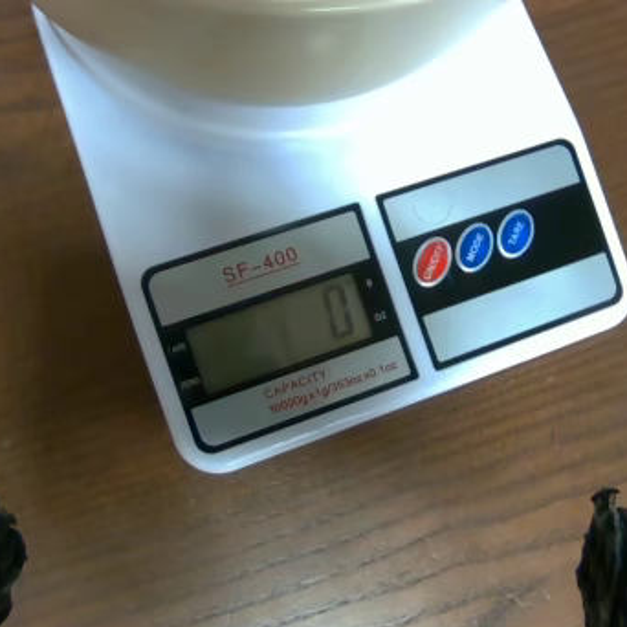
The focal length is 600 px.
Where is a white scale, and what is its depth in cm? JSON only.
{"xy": [363, 241], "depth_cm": 17.7}
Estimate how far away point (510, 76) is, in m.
0.188
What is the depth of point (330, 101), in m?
0.172
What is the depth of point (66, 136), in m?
0.195
